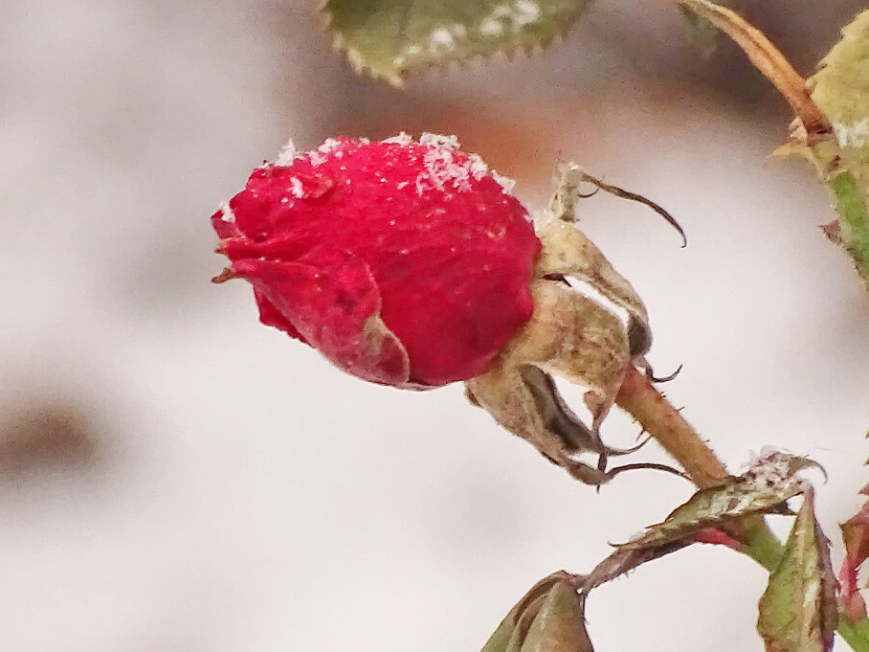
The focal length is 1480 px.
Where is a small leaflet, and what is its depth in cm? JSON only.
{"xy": [711, 513], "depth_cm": 10.6}
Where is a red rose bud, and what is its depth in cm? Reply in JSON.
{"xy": [386, 257], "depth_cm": 11.0}
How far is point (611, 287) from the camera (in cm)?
12.0
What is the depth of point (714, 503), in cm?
10.7
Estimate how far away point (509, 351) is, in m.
0.116
